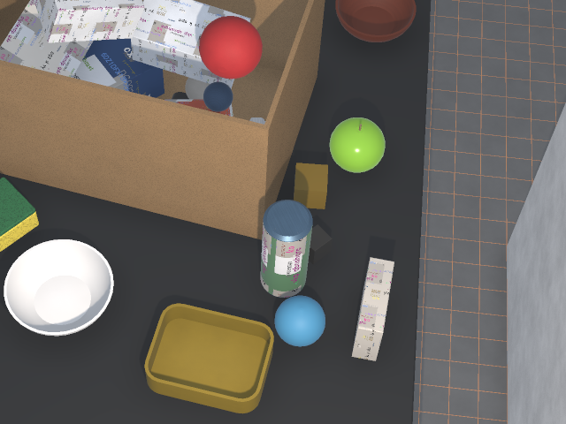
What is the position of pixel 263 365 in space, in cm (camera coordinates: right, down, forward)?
(-2.2, 17.0, 124.7)

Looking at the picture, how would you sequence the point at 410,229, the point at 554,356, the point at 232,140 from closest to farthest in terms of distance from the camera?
the point at 232,140 < the point at 410,229 < the point at 554,356

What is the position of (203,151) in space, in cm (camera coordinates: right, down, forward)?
(-8.6, -6.5, 121.5)

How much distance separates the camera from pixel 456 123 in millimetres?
2318

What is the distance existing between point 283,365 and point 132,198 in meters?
0.274

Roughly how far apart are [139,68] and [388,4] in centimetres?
37.0

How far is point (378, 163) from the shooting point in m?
1.403

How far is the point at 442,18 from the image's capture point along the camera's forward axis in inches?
97.30

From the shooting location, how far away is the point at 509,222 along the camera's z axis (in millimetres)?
2193

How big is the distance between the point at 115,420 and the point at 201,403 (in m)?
0.094

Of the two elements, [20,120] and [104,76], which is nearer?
[20,120]

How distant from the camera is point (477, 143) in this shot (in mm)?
2292

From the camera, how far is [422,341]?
80.60 inches

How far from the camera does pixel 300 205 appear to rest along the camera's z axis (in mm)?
1206

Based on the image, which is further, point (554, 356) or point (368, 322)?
point (554, 356)

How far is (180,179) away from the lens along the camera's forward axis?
127.5 centimetres

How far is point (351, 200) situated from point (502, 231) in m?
0.879
